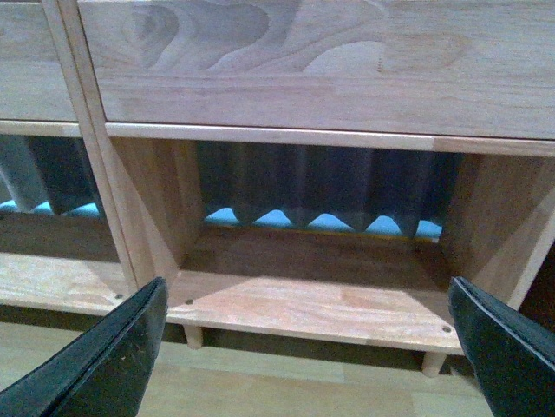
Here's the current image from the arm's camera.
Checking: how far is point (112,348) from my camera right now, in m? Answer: 0.072 metres
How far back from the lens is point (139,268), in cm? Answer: 55.6 centimetres
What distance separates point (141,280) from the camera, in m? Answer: 0.566 metres
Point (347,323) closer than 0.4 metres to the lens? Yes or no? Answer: No
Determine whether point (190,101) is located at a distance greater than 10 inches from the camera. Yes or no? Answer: Yes
